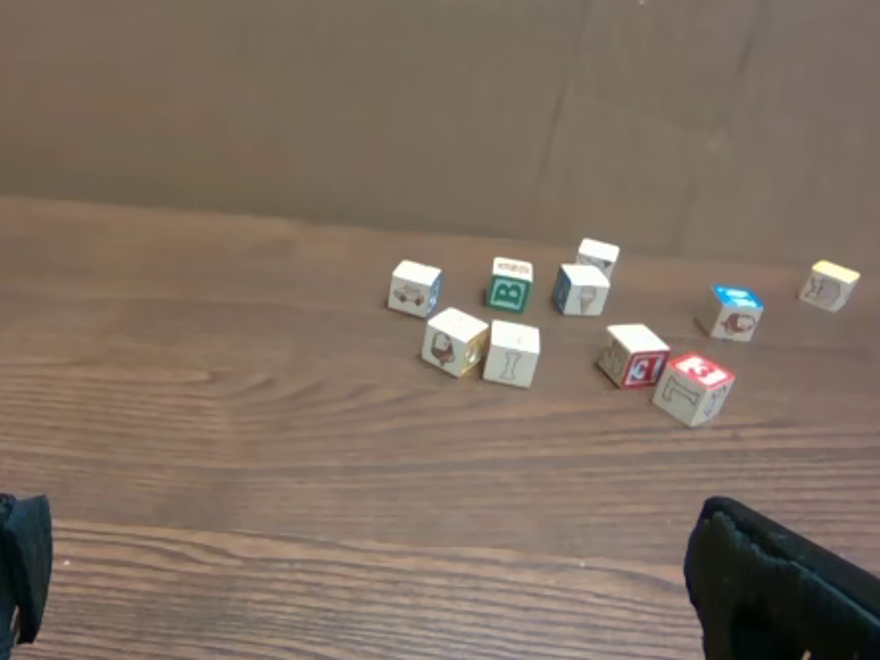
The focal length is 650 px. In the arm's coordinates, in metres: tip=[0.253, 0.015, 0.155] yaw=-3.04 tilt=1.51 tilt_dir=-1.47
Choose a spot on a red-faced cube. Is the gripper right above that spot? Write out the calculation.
Red-faced cube: pixel (692, 389)
Going straight down, the gripper lands: below the picture
Gap right in the picture ≈ 0.224 m
Gap up in the picture ≈ 0.249 m
Picture right, in the arm's axes = (cos(yaw), sin(yaw)) = (cos(-3.04), sin(-3.04)) = (-0.995, -0.101)
Picture up, in the arm's axes = (-sin(yaw), cos(yaw)) = (0.101, -0.995)
Move = gap right × picture right + gap up × picture up = 0.224 × (-0.995, -0.101) + 0.249 × (0.101, -0.995) = (-0.198, -0.270) m
New position = tip + move = (0.253, 0.015) + (-0.198, -0.270) = (0.055, -0.255) m
Distance to move = √((-0.198)² + (-0.270)²) = 0.335 m
Lined up (within 0.02 m)? 0.335 ≥ 0.02, so no
